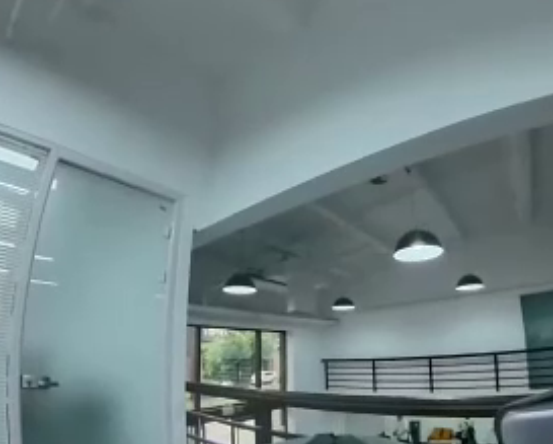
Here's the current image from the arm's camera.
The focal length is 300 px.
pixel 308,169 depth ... 6 ft
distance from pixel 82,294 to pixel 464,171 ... 15 ft
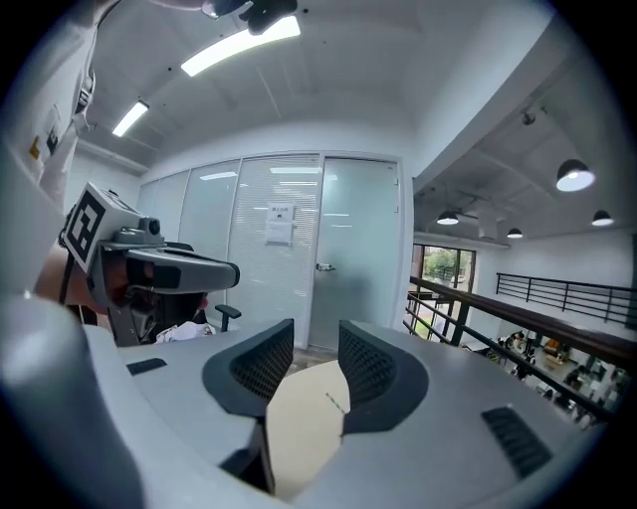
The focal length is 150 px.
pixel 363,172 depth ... 5 ft
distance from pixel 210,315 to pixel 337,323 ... 6 ft
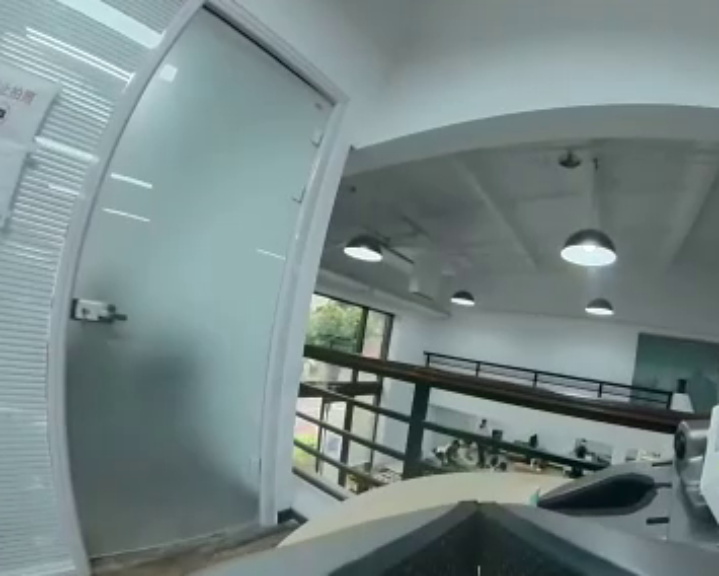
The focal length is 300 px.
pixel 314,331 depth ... 19 ft
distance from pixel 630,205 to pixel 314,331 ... 18 ft
